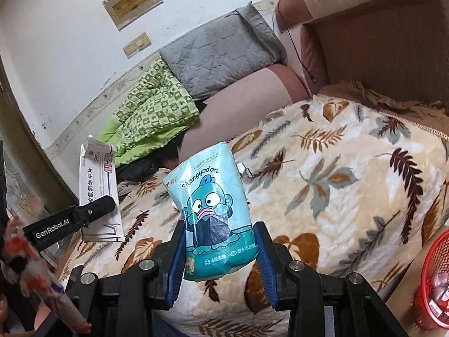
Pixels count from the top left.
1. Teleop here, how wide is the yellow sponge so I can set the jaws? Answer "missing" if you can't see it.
missing
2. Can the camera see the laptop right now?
Nope
